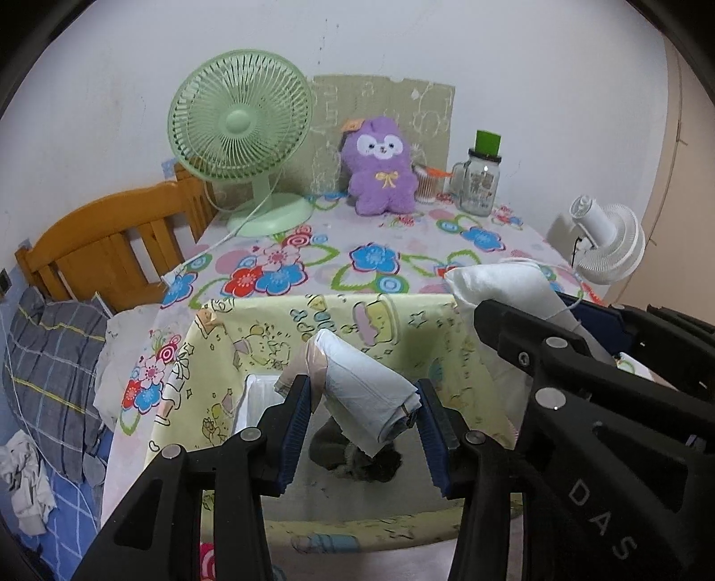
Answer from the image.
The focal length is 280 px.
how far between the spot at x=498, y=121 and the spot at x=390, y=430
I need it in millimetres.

733 mm.

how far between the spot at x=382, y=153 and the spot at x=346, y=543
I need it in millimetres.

545 mm.

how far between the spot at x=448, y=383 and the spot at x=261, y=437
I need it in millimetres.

152 mm.

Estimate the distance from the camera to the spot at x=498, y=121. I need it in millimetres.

496 mm.

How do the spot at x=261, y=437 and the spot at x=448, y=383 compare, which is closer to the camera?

The spot at x=261, y=437.

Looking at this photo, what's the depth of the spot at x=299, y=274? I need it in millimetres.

370 mm.

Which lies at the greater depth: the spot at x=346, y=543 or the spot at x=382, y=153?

The spot at x=382, y=153.

